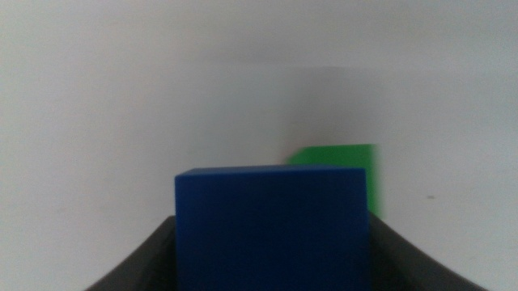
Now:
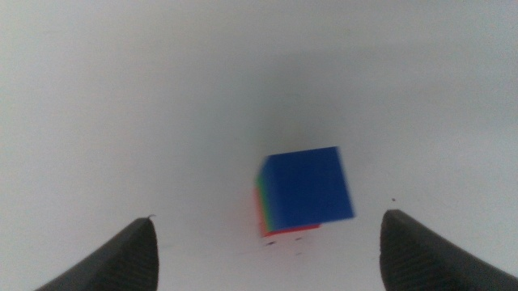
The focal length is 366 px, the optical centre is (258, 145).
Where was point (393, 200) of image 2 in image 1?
[434, 195]
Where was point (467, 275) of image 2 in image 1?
on the gripper
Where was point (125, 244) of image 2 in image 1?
on the gripper
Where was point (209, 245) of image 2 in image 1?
hidden
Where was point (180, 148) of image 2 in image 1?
[198, 112]
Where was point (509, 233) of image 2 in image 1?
out of view
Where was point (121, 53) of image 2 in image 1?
out of view
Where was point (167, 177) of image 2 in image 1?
[181, 144]
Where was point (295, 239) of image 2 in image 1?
hidden
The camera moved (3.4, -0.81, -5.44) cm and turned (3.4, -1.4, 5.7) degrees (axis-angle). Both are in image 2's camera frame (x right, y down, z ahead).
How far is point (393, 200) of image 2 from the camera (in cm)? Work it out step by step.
In image 1: (434, 195)
Lens distortion: small
Corrected for the turn = (434, 195) rotated by (-3.4, 1.4, -5.7) degrees = (452, 199)
Shift in x = 452 - 393 = 59 px
Pixels from centre = 452 - 258 = 194 px
Depth = (focal length * move right - pixels from centre * move ahead) / shift = (366 * 3.4 - 194 * (-5.44)) / 59 = (1244.4 - (-1055.36)) / 59 = 2299.76 / 59 = 39.0 cm
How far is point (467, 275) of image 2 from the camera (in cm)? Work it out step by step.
In image 1: it moves with the camera, so can't triangulate
Depth by eye: about 7.7 cm
